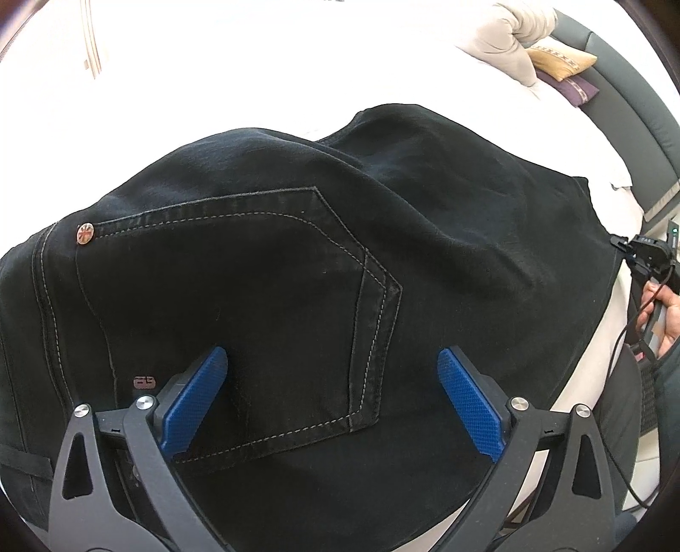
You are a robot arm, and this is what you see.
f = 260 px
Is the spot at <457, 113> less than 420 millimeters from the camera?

yep

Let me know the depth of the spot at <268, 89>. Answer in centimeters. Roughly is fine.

I'd say 23 centimeters.

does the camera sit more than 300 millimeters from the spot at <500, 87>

yep

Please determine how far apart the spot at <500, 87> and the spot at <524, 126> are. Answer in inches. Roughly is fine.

Around 10 inches.

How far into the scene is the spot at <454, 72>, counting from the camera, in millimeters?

Estimated at 417 millimeters.

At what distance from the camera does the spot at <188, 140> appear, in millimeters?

172 millimeters from the camera.

